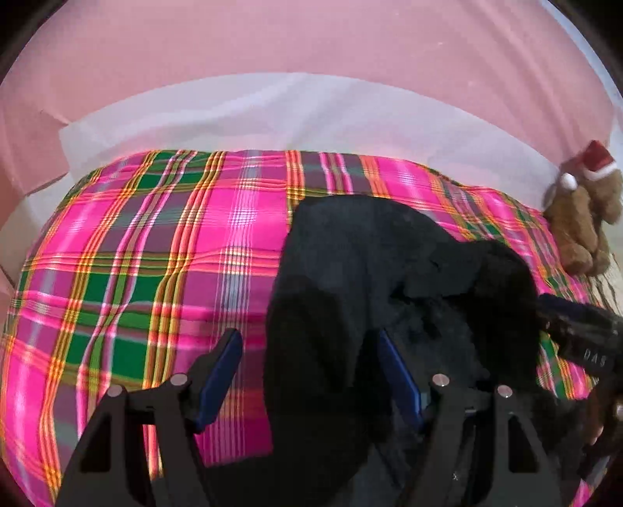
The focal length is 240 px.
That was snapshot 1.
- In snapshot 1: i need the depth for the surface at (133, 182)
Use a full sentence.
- Looking through the camera, the surface at (133, 182) is about 30.3 centimetres away.
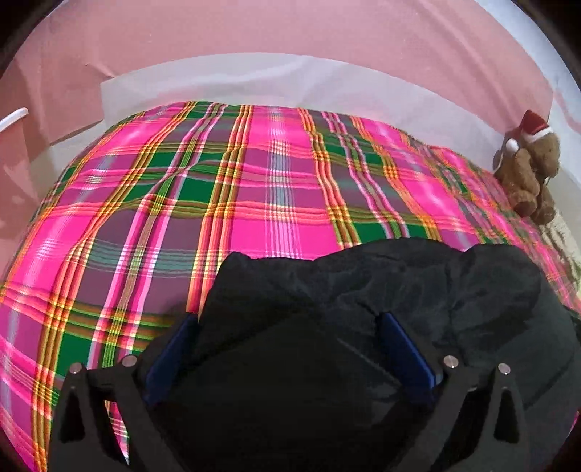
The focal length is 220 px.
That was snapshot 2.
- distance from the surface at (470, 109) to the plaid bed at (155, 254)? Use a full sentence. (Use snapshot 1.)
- In the real scene, the surface at (470, 109) and the plaid bed at (155, 254) are separated by 59.6 centimetres, point to point.
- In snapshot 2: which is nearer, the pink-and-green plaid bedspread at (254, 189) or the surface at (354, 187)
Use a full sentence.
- Between the pink-and-green plaid bedspread at (254, 189) and the surface at (354, 187), the one more in the foreground is the pink-and-green plaid bedspread at (254, 189).
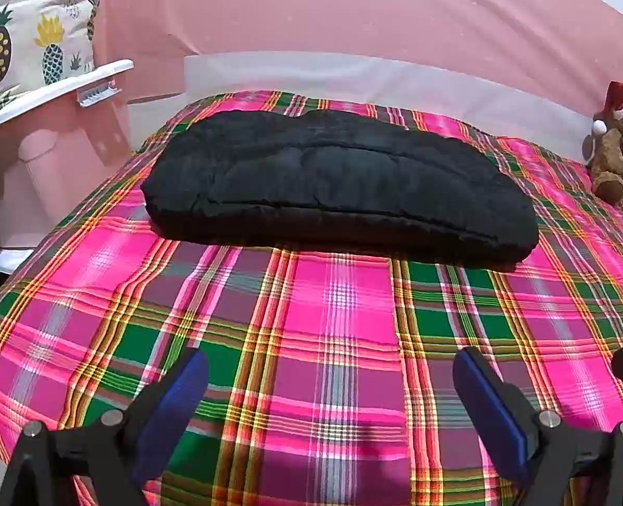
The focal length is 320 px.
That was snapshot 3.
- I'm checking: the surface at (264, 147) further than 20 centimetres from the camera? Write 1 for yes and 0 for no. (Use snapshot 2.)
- 1
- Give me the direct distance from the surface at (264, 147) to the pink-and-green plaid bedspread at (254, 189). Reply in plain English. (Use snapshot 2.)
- Straight-line distance, the surface at (264, 147) to the pink-and-green plaid bedspread at (254, 189): 10.0 centimetres.
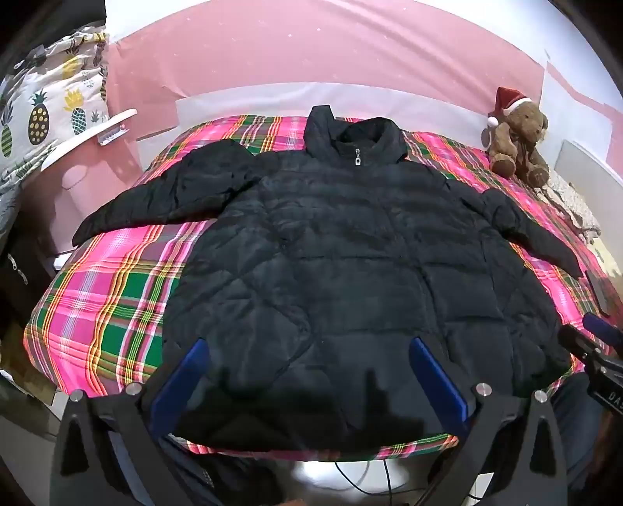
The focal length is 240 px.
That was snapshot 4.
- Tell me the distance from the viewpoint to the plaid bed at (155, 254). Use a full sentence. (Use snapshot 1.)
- By my estimate, the plaid bed at (155, 254) is 23.0 centimetres from the camera.
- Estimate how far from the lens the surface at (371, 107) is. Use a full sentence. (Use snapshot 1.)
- The estimated depth of the surface at (371, 107) from the camera is 35.1 centimetres.
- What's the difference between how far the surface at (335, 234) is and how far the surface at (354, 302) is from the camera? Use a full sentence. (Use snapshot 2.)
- The additional distance from the camera to the surface at (335, 234), beyond the surface at (354, 302), is 9.3 centimetres.
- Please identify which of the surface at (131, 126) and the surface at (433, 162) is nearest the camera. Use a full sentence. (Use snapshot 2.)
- The nearer to the camera, of the surface at (131, 126) and the surface at (433, 162), is the surface at (131, 126).
